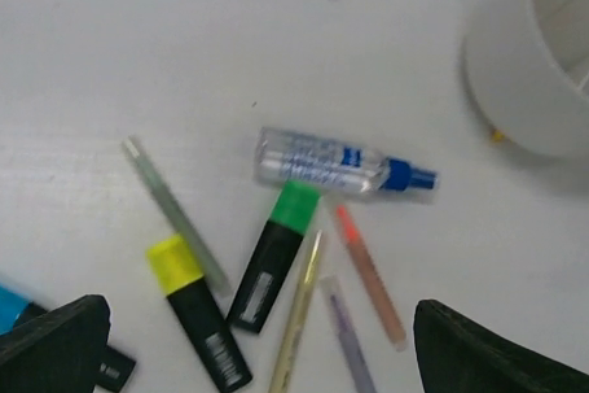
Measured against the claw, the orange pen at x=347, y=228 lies right.
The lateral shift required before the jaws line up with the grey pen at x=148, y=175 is 81mm to the left.
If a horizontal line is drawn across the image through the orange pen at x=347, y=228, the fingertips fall below it.
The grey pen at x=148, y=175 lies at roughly 336mm from the camera.
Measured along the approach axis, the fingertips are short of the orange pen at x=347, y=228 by 156mm.
